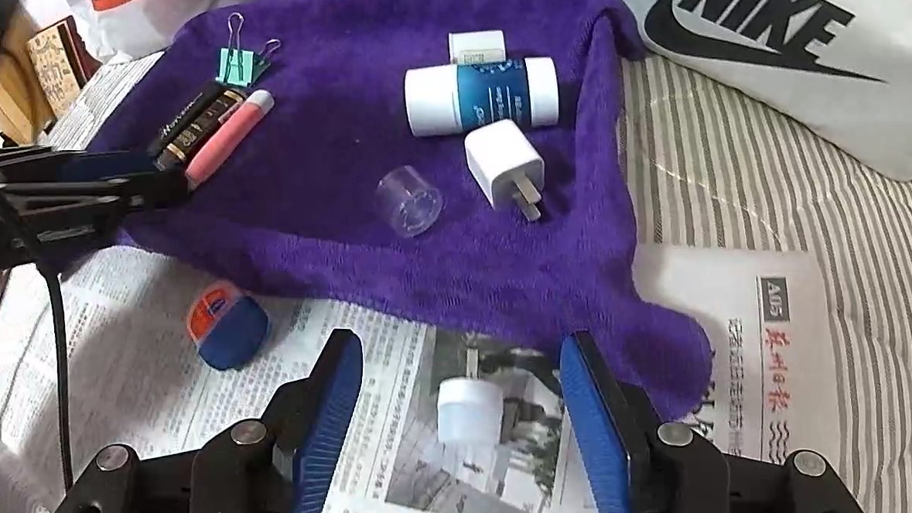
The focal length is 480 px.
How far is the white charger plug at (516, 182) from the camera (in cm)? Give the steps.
Real span ~ 4.8 cm
Opposite edges: (482, 127), (539, 218)
Span in the image = sqrt((539 - 482)**2 + (218 - 127)**2) = 107 px
Depth = focal length * real span / span in the image = 480 * 4.8 / 107 = 21.5 cm
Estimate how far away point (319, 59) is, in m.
0.317
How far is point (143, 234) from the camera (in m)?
0.217
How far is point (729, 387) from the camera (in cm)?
15.7
